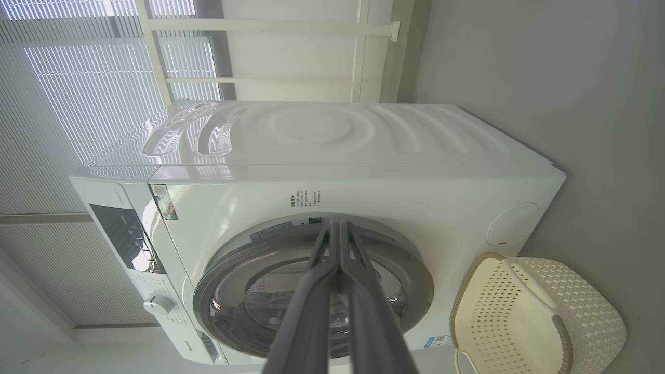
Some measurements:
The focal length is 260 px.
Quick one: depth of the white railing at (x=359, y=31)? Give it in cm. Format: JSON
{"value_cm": 110.0}
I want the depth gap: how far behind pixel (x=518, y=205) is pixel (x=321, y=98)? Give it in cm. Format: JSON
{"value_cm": 83.8}
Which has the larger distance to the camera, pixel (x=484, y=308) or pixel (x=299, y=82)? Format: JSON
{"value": "pixel (x=299, y=82)"}
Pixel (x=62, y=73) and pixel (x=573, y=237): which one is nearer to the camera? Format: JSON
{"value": "pixel (x=573, y=237)"}
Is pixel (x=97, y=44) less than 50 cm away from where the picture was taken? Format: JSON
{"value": false}
